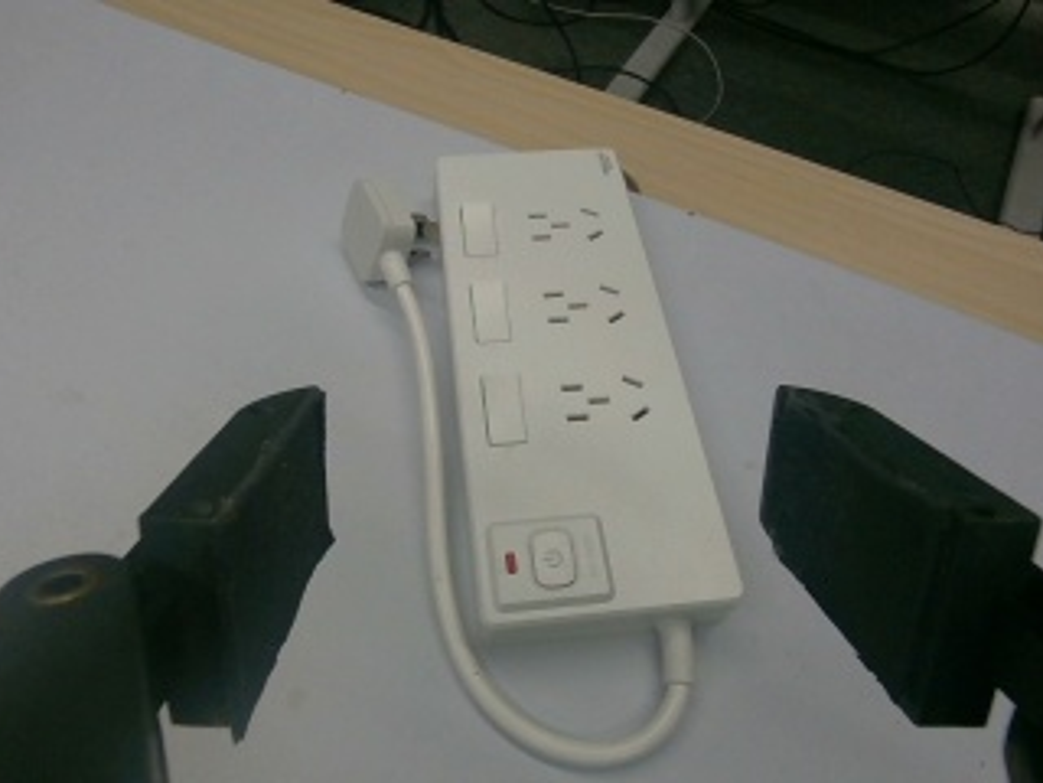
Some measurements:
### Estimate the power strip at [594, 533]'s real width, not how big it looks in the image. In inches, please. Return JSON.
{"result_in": 3.3}

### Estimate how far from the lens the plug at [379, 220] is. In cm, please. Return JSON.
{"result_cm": 29.2}

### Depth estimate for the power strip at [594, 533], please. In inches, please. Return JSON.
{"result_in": 9.2}

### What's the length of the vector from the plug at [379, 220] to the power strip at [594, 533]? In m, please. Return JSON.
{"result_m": 0.153}

